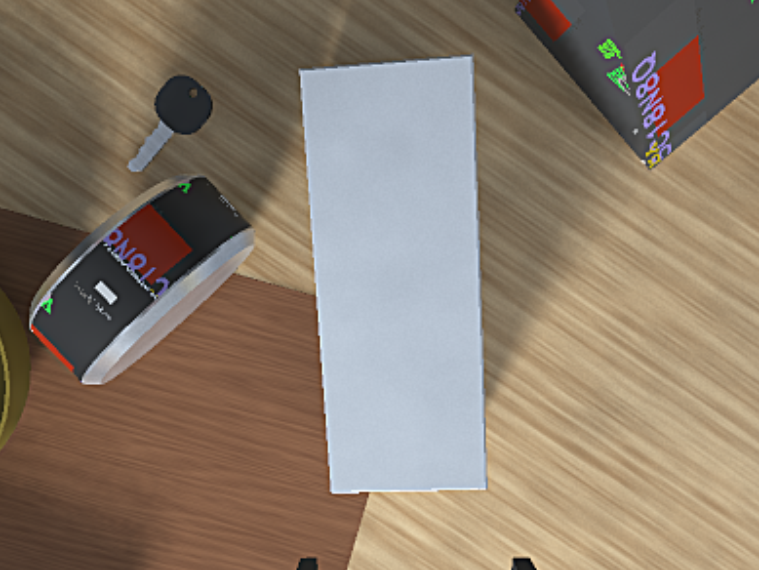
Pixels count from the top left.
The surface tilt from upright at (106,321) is 84°.
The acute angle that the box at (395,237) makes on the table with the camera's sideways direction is 87°.
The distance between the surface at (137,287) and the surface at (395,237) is 0.086 metres.
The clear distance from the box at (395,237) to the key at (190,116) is 0.046 metres.
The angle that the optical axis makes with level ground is 82°.
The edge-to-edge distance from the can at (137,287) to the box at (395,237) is 0.025 metres.
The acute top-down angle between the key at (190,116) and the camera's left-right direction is 47°.
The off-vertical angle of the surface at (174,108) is 90°.
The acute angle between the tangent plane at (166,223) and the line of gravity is 46°.
